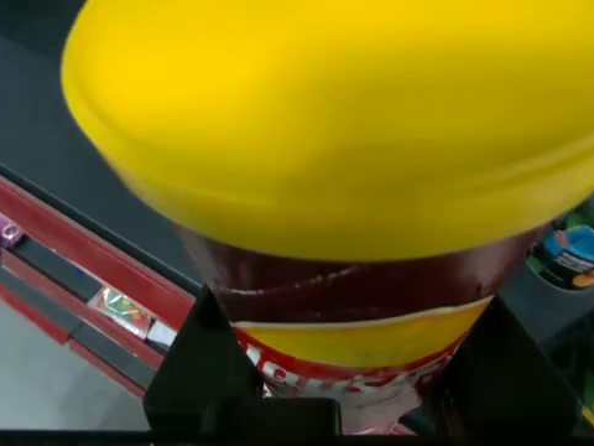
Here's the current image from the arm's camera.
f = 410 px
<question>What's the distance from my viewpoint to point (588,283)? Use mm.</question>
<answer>That's 308 millimeters.</answer>
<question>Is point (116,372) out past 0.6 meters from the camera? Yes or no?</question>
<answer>Yes</answer>
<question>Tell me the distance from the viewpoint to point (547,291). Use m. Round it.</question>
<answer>Close to 0.32 meters.</answer>
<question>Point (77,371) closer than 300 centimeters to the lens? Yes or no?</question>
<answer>Yes</answer>
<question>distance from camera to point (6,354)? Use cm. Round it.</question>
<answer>Around 109 centimeters.</answer>
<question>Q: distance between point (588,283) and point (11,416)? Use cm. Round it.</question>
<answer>My estimate is 124 centimeters.</answer>
